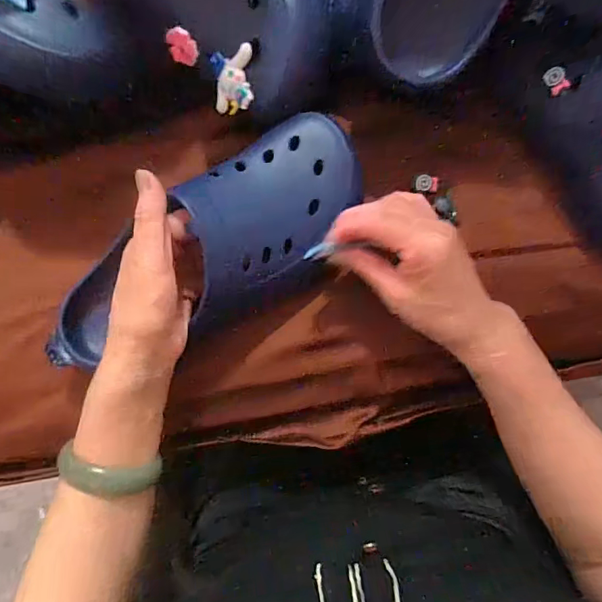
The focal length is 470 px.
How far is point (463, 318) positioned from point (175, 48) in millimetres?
297

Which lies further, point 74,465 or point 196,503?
point 196,503

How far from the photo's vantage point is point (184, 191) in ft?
1.012

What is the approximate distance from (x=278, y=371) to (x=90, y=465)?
14.7 centimetres

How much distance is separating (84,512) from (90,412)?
0.222ft

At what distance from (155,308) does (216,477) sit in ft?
0.770

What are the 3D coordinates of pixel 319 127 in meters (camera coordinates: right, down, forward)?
(0.014, -0.130, 0.356)

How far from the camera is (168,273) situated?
11.71 inches

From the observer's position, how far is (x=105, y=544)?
31.2 centimetres

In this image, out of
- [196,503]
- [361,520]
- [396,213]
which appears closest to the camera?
[396,213]

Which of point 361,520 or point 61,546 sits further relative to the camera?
point 361,520

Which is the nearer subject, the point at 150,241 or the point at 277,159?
the point at 150,241

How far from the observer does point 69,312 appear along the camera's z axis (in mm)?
355

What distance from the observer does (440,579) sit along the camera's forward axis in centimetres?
34.1

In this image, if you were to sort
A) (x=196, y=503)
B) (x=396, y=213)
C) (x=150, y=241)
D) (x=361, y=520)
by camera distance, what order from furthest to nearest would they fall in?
(x=196, y=503) > (x=361, y=520) > (x=396, y=213) > (x=150, y=241)

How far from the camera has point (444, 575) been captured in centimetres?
34.0

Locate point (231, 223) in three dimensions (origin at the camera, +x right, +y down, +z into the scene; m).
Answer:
(-0.048, -0.053, 0.325)

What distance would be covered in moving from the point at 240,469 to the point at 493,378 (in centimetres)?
25.4

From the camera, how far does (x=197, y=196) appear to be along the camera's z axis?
1.025ft

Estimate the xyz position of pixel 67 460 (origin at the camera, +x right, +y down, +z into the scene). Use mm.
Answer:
(-151, 103, 307)

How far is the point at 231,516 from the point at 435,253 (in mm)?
307

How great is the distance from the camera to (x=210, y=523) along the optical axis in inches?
17.31

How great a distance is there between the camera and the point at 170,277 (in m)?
0.299
